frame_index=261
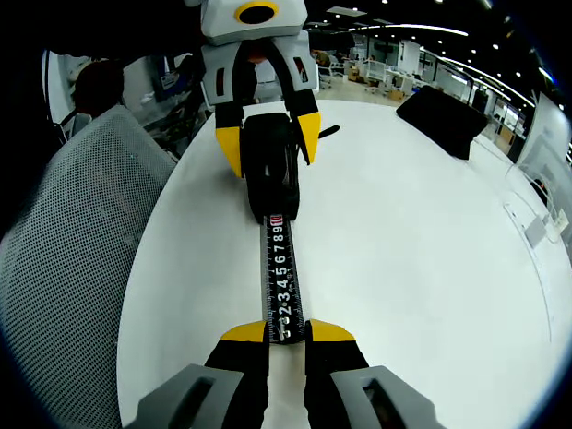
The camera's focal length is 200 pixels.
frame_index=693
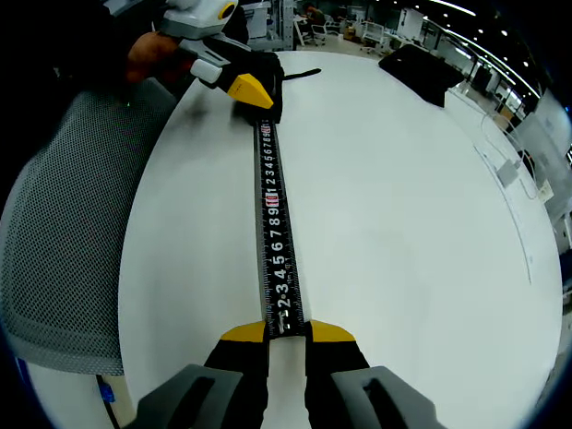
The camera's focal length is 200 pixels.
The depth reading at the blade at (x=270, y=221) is 14 cm.
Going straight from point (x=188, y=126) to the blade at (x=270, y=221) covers 20 cm.
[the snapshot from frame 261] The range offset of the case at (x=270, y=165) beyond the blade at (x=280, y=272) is 2 cm.
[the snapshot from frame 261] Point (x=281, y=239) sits 16 cm from the camera.
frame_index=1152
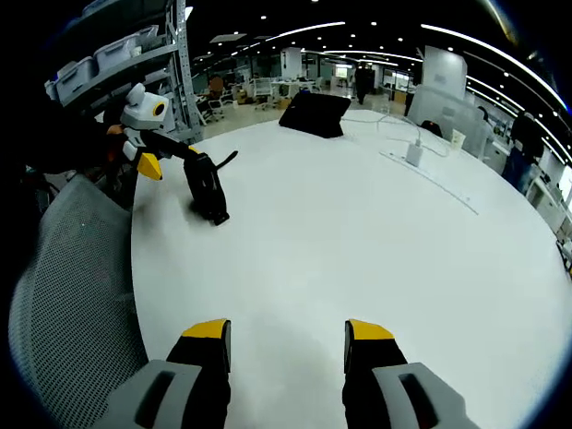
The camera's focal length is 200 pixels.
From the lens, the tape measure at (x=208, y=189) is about 27 cm away.
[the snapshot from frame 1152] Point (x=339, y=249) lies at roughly 22 cm from the camera.
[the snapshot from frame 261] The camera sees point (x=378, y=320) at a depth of 11 cm.
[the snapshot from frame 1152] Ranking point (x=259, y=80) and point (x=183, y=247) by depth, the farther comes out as point (x=259, y=80).
